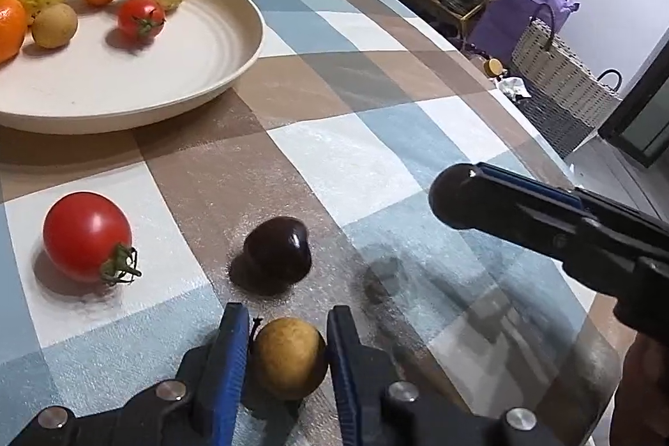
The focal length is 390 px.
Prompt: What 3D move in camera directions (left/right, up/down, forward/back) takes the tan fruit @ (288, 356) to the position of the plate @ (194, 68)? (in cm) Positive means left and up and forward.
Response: (6, 14, 12)

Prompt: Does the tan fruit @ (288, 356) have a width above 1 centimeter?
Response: yes

